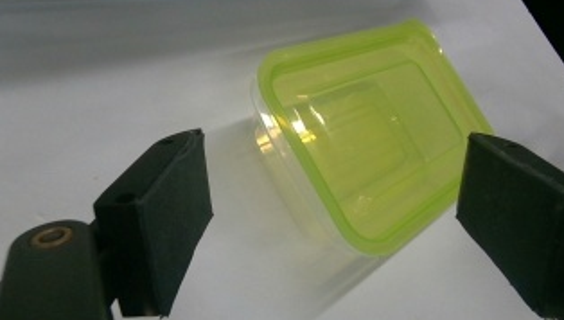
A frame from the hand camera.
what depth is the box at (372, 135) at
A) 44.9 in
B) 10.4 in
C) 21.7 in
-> B
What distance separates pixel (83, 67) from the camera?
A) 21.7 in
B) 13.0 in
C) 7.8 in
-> C
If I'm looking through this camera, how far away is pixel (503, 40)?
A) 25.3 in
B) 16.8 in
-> B
